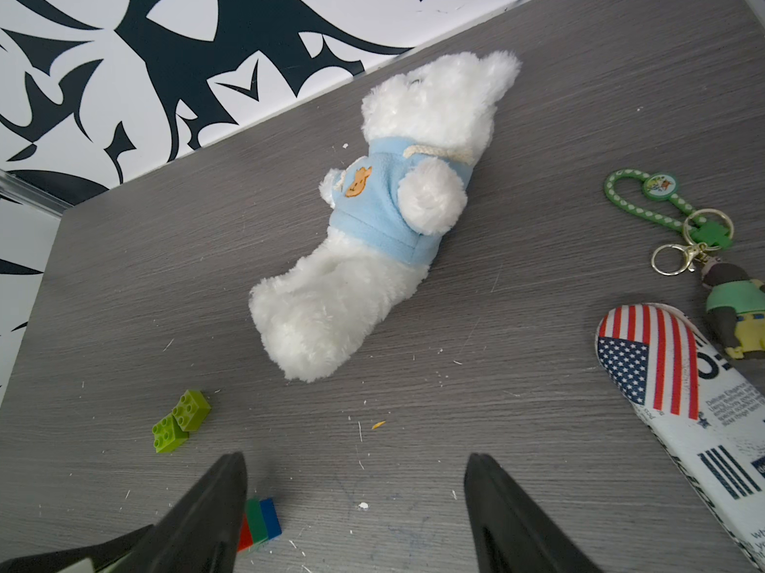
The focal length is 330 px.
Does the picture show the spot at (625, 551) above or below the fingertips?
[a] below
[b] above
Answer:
[a]
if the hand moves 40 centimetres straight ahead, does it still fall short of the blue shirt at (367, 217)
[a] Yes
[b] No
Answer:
[b]
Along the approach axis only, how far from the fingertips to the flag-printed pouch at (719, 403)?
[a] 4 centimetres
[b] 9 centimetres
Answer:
[b]
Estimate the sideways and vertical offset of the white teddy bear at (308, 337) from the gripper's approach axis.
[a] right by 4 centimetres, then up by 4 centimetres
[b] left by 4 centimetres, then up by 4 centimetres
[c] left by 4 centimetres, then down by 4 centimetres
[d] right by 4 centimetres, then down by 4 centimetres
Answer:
[c]
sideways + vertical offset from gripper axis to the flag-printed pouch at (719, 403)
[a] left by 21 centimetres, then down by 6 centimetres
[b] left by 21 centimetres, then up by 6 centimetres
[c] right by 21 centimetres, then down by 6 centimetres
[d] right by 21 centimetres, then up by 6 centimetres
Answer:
[c]
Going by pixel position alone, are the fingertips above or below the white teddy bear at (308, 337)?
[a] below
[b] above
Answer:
[a]
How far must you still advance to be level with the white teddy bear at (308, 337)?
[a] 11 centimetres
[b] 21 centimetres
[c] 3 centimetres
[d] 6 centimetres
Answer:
[a]
